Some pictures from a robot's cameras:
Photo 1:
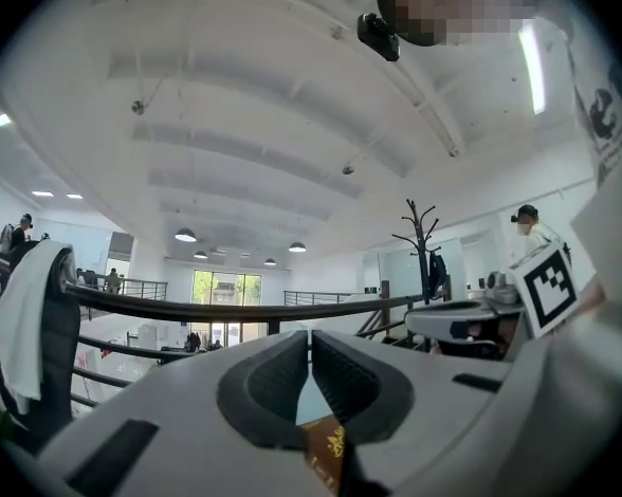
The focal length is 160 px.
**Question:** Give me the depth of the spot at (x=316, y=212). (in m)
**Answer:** 5.12

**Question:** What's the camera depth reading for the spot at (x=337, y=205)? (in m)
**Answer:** 4.75

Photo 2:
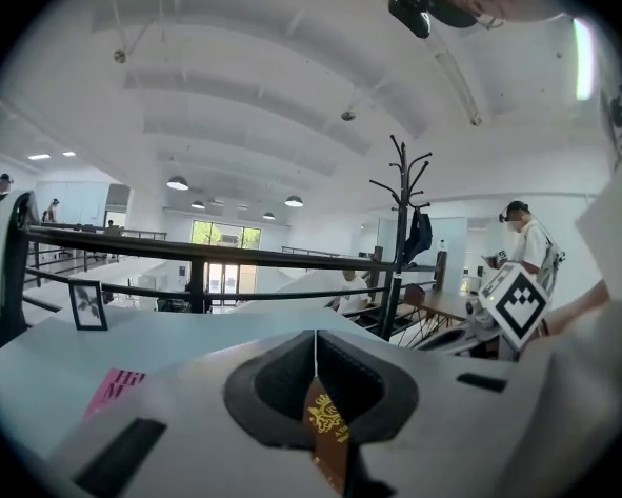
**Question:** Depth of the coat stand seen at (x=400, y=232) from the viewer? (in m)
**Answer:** 0.75

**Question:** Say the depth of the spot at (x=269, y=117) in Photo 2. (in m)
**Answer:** 2.71

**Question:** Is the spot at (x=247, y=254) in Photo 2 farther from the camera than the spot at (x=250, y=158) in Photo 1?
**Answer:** no

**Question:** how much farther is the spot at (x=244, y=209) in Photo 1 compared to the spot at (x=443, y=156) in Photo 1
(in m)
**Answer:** 2.06

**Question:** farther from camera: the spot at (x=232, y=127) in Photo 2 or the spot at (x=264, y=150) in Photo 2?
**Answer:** spot at (x=264, y=150) in Photo 2

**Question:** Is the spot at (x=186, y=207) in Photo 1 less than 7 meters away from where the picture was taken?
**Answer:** yes

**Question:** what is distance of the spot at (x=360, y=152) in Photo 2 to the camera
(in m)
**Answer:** 3.58

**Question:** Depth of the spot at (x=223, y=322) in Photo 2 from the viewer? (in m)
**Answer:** 0.52

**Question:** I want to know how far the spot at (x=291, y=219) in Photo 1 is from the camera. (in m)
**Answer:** 5.19

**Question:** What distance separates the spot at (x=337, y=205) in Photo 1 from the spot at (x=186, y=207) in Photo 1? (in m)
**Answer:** 4.65

